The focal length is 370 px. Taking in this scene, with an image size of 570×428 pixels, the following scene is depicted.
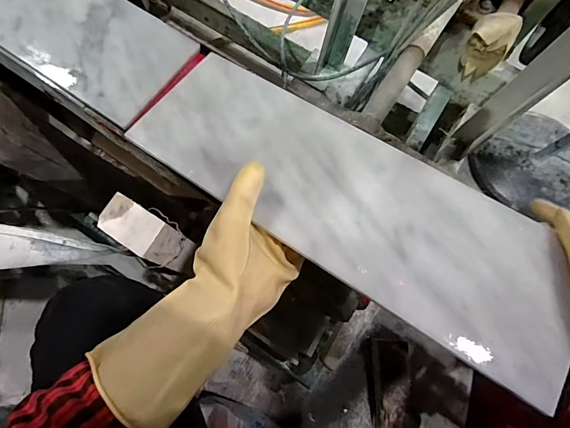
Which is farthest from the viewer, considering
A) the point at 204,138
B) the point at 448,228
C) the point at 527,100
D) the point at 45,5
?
the point at 527,100

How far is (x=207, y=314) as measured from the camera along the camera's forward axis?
12.03 inches

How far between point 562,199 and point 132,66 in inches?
55.73

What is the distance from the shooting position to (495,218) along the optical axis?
356 mm

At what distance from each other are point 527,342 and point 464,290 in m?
0.06

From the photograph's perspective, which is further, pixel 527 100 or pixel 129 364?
pixel 527 100

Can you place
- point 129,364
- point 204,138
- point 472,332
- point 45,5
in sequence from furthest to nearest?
point 45,5 → point 204,138 → point 472,332 → point 129,364

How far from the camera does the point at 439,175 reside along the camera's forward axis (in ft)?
1.22

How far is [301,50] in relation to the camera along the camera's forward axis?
1.19 meters

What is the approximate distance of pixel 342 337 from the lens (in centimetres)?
79.0

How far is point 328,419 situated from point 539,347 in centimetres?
87.2

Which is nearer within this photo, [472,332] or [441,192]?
[472,332]

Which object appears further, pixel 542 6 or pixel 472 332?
pixel 542 6

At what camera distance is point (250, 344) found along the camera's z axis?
2.970 ft

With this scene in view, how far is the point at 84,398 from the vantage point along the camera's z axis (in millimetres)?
271

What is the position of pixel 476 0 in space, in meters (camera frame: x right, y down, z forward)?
(0.373, -0.420, 0.735)

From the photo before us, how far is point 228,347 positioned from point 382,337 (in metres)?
0.86

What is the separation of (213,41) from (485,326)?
1364 mm

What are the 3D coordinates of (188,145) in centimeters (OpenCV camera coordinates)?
(-10.5, -7.4, 38.7)

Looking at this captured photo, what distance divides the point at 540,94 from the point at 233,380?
0.98 metres

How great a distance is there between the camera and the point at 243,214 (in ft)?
1.08

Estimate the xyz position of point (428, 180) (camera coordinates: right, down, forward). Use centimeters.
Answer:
(13.9, -3.3, 36.8)

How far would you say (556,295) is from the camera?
0.33 m
